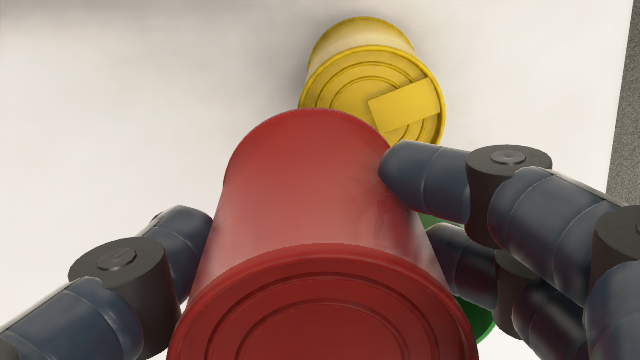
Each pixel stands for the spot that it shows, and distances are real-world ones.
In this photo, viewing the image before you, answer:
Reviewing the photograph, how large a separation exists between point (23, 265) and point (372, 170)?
0.896 feet

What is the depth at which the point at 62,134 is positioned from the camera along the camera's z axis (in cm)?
27.6

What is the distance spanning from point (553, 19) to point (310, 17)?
0.113m

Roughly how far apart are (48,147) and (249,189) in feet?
0.691

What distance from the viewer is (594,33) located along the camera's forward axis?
246 mm

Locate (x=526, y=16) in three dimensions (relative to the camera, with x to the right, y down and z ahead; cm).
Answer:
(9.6, -7.6, 24.4)

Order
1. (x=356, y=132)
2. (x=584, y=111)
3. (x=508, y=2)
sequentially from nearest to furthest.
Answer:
1. (x=356, y=132)
2. (x=508, y=2)
3. (x=584, y=111)

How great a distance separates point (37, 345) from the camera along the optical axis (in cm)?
8.3

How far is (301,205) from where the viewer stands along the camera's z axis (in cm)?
9.8

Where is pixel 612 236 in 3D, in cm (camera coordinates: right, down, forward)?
(4.1, 0.8, 7.3)

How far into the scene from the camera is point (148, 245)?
10.7 cm

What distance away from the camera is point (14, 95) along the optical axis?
10.54 inches

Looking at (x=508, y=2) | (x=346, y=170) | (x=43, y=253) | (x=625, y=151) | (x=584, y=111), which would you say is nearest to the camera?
(x=346, y=170)

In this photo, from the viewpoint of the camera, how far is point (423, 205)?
4.41 inches

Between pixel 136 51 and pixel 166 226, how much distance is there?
0.168 metres

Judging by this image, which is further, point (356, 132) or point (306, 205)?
point (356, 132)

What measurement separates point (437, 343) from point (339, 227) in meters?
0.028

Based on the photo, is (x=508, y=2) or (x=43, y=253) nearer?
(x=508, y=2)

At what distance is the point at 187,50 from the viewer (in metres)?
0.255

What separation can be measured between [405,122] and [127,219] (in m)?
0.180

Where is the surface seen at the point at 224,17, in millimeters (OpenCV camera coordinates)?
(-45, -77, 248)

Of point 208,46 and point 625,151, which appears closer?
point 208,46

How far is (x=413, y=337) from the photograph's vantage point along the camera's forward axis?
0.308 ft
